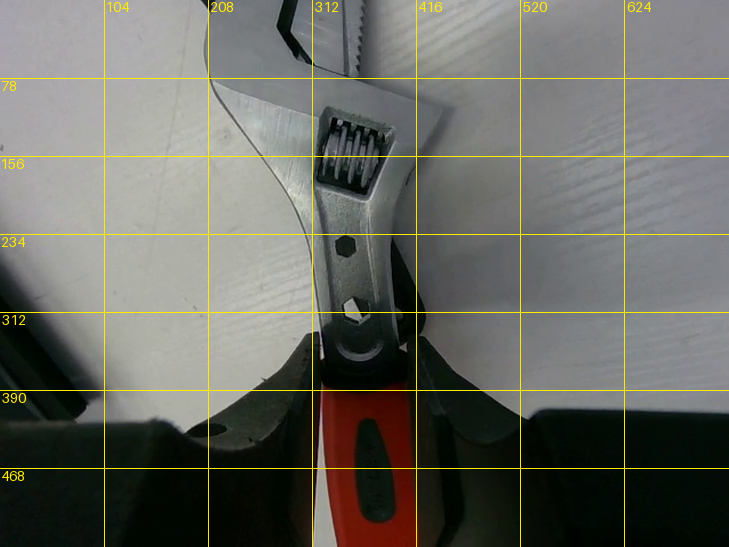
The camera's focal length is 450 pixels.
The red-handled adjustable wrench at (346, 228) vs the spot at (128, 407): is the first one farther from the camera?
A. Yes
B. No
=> B
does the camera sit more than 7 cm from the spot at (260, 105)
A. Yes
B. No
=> A
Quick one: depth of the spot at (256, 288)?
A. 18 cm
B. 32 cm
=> A
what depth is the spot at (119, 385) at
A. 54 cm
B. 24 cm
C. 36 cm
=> B
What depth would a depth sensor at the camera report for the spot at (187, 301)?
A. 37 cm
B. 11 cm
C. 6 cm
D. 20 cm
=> D
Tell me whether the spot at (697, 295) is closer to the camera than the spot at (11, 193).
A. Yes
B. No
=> A
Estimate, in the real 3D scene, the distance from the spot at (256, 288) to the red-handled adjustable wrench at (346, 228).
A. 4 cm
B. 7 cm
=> B
